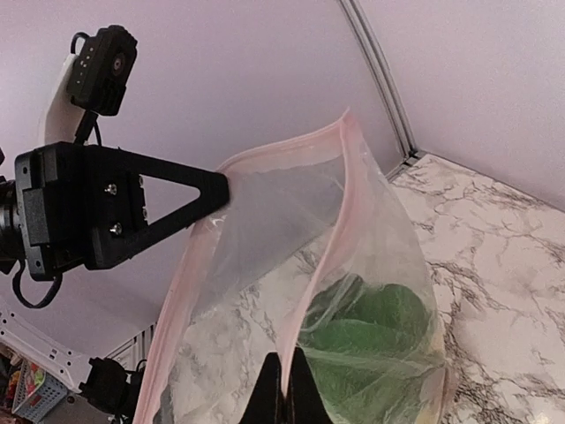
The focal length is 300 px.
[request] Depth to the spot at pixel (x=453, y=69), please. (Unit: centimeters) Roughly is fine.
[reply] 41
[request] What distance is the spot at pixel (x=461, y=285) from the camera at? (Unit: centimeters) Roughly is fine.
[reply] 36
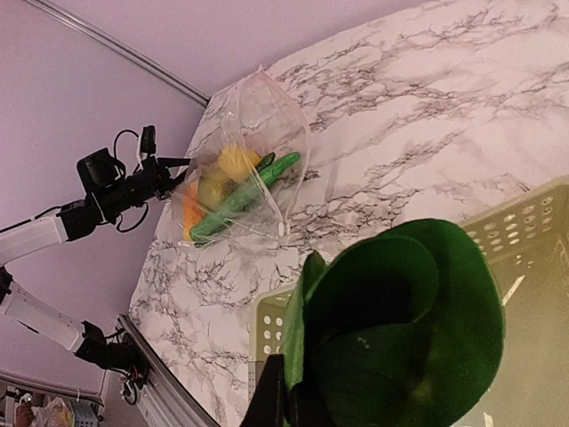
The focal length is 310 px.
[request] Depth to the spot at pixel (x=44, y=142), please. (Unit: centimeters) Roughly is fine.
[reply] 66
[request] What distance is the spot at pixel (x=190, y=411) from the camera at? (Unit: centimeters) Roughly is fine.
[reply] 41
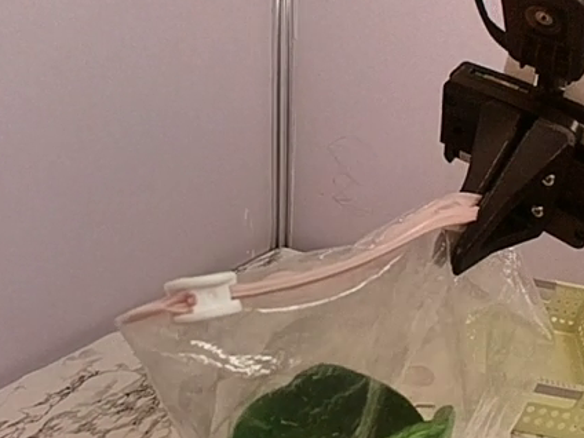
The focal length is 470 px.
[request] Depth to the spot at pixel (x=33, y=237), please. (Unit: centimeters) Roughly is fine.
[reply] 53
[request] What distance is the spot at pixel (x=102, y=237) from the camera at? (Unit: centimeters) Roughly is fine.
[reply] 63
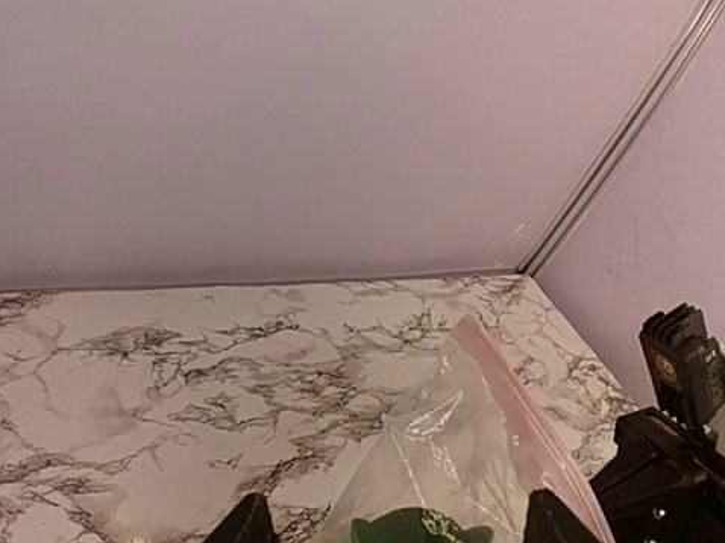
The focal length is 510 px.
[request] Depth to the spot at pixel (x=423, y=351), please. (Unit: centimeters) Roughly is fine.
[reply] 65
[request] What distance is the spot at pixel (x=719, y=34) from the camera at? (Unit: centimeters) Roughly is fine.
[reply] 65
